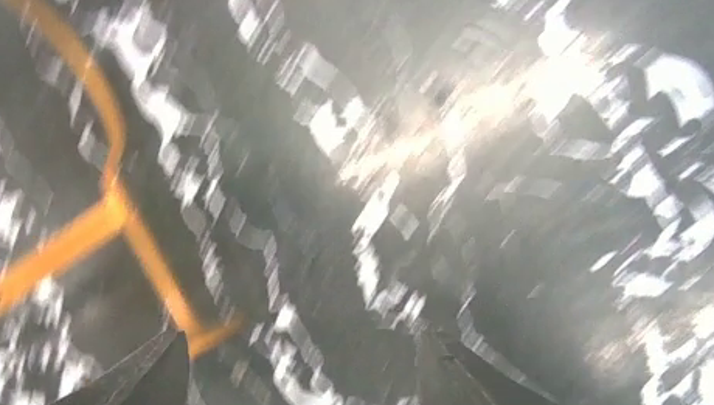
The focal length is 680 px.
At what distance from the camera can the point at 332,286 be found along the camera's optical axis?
0.27 m

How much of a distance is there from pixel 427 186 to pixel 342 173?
1.35 inches

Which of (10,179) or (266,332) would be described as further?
(10,179)

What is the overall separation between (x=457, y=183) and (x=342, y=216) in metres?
0.05

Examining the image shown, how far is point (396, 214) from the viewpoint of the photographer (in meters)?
0.27

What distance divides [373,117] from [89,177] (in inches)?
5.14

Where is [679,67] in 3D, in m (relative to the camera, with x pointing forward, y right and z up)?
(0.244, 0.110, 0.046)

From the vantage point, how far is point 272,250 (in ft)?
0.91

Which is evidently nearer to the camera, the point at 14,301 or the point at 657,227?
the point at 657,227

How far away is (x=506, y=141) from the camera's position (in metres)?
0.26

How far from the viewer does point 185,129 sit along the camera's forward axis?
0.933 ft

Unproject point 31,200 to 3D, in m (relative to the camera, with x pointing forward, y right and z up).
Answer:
(0.302, -0.151, 0.001)

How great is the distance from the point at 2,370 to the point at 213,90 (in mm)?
171

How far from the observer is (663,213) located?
0.804ft

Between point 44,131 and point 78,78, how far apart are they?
0.03 m

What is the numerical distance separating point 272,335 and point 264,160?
7.3cm

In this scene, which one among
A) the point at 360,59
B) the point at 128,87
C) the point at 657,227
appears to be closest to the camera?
the point at 657,227

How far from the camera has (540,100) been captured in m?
0.25

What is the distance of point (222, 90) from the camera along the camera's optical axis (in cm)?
28.0

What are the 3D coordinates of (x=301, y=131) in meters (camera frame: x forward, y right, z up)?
(0.273, -0.023, 0.028)

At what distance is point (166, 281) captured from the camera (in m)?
0.29

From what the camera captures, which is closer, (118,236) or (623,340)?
(623,340)

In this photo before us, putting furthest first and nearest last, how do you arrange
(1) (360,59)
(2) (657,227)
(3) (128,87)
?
(3) (128,87), (1) (360,59), (2) (657,227)
